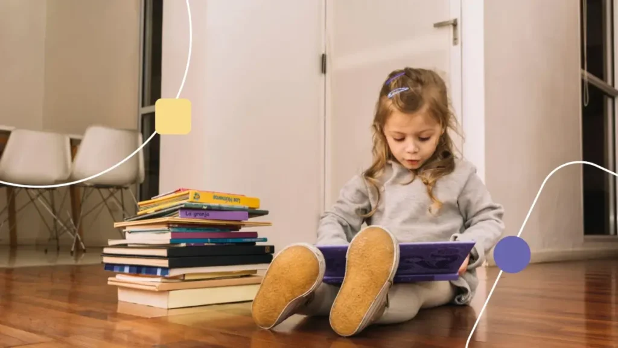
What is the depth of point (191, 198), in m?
1.459
